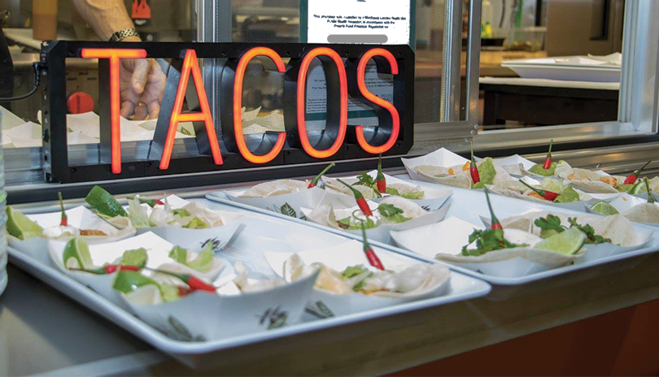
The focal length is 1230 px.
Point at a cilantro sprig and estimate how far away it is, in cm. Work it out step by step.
Location: (557, 227)
Edge pixels: (534, 221), (610, 239)
Span in pixels = √((610 - 534)² + (239 - 221)²) = 78 px
Physical span ≈ 8.2 cm
Distance from the camera = focal length × physical span / span in pixels = 1230 × 8.2 / 78 = 129.3 cm
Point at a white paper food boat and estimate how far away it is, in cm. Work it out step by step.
Location: (224, 311)
Edge pixels: (139, 318), (307, 301)
Span in pixels = √((307 - 139)² + (318 - 301)²) = 169 px
Physical span ≈ 13.6 cm
Distance from the camera = focal length × physical span / span in pixels = 1230 × 13.6 / 169 = 99.0 cm
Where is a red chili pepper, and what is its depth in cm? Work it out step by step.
Location: (108, 269)
Edge pixels: (71, 270), (139, 267)
Span in pixels = √((139 - 71)² + (270 - 267)²) = 68 px
Physical span ≈ 6.1 cm
Distance from the camera = focal length × physical span / span in pixels = 1230 × 6.1 / 68 = 110.3 cm
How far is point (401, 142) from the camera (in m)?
1.89
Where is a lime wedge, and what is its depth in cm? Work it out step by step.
Location: (564, 242)
Edge pixels: (533, 247), (586, 237)
Span in pixels = √((586 - 533)² + (247 - 237)²) = 54 px
Physical span ≈ 5.3 cm
Distance from the camera = focal length × physical span / span in pixels = 1230 × 5.3 / 54 = 120.7 cm
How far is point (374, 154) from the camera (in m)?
1.86
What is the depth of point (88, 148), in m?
1.66
